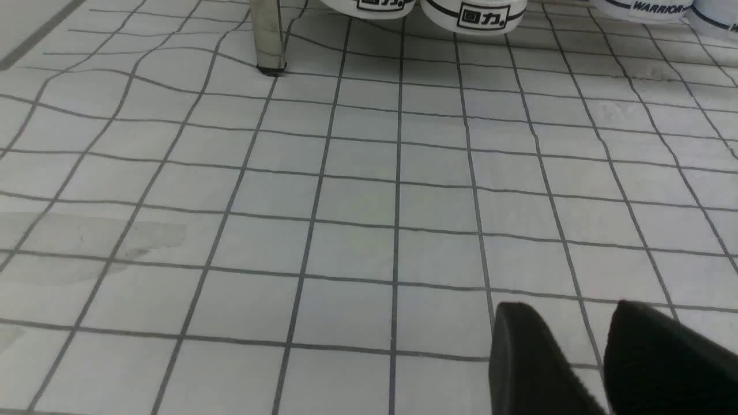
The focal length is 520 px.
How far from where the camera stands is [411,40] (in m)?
0.461

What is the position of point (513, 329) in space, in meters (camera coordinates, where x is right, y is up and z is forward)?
(0.027, -0.022, 0.101)

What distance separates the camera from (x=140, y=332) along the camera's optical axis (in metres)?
0.239

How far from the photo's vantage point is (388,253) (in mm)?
283

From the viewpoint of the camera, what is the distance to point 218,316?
0.248 metres

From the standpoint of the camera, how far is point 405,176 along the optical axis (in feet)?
1.084

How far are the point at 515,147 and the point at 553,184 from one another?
4.1 centimetres

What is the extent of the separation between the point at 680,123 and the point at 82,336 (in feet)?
1.378

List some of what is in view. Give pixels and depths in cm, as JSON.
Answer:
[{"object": "shelf leg", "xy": [268, 34], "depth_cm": 38.2}]

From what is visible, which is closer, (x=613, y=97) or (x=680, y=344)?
(x=680, y=344)

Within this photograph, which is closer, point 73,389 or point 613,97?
point 73,389

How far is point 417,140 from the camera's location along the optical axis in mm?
358

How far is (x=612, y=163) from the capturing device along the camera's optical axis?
14.08 inches

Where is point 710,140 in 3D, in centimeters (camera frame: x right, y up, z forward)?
(25.0, 5.4, 38.6)

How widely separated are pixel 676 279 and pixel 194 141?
0.299 meters

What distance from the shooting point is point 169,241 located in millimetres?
279

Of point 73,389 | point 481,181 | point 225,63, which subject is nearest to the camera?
point 73,389

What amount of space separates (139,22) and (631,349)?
18.44 inches
